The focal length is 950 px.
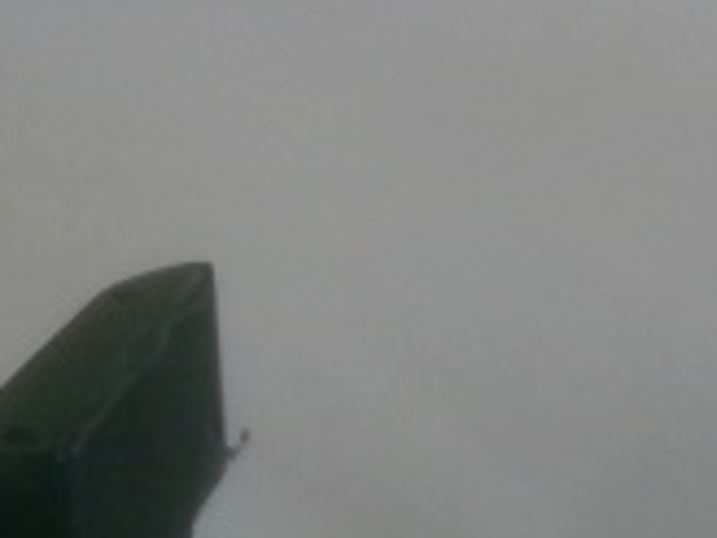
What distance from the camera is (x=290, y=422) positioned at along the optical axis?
0.178 meters

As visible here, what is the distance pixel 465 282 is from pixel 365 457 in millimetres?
49

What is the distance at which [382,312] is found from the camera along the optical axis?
19.7 cm

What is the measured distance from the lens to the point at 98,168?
9.27 inches

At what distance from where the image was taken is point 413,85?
0.845 ft

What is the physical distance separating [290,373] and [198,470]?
3.79 inches

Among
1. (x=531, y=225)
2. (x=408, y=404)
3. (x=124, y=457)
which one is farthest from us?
(x=531, y=225)

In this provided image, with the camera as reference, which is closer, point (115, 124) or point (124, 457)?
point (124, 457)

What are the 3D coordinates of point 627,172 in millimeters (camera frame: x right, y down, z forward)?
(66, -24, 228)

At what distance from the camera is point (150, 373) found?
0.258 ft

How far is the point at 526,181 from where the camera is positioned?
226 mm

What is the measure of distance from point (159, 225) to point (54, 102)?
61 mm

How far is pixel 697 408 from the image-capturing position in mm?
175

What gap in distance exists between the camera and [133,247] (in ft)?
0.706

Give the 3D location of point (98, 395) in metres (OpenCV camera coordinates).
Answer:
(-0.019, 0.009, 0.073)

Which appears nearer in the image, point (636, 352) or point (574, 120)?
point (636, 352)

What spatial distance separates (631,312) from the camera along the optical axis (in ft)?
0.637

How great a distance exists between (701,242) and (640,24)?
9.8 cm

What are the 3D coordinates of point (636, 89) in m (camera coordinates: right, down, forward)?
(0.076, -0.049, 0.253)

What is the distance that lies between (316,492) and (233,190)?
87 mm

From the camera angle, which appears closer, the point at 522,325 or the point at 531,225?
the point at 522,325

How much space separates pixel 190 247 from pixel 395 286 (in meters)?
0.047

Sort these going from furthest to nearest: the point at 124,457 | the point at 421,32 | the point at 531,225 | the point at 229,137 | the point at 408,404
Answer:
the point at 421,32 > the point at 229,137 > the point at 531,225 > the point at 408,404 > the point at 124,457
